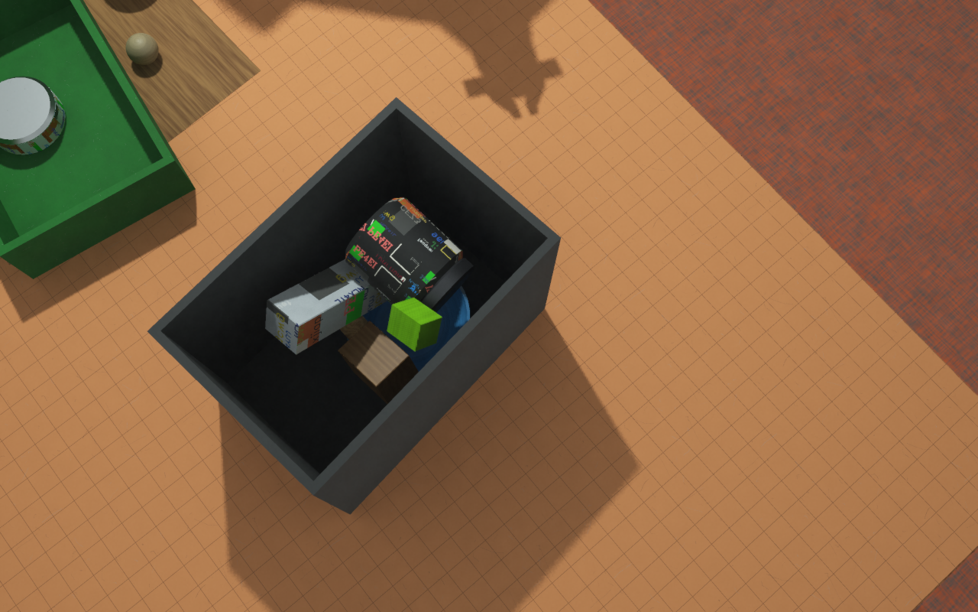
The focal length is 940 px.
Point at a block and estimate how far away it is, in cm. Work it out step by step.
Position in the image: (414, 323)
Endpoints: (391, 308), (436, 339)
Size in the image = √((436 - 391)² + (339 - 308)²) = 55 px
Physical size ≈ 4.9 cm
Depth = focal length × physical size / size in the image = 940 × 4.9 / 55 = 83.7 cm
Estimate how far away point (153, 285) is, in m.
1.033
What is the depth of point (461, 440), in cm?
98.7
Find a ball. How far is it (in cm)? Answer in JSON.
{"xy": [142, 49], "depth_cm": 107.9}
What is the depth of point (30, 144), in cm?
104.9
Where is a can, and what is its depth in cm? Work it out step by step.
Position in the image: (29, 115)
Endpoints: (32, 77), (32, 153)
Size in the image = 153 - 77 = 76 px
Physical size ≈ 8.6 cm
Depth = focal length × physical size / size in the image = 940 × 8.6 / 76 = 106.4 cm
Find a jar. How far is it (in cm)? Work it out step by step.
Position in the image: (407, 256)
Endpoints: (367, 222), (449, 298)
Size in the image = √((449 - 367)² + (298 - 222)²) = 112 px
Physical size ≈ 10.1 cm
Depth = focal length × physical size / size in the image = 940 × 10.1 / 112 = 84.8 cm
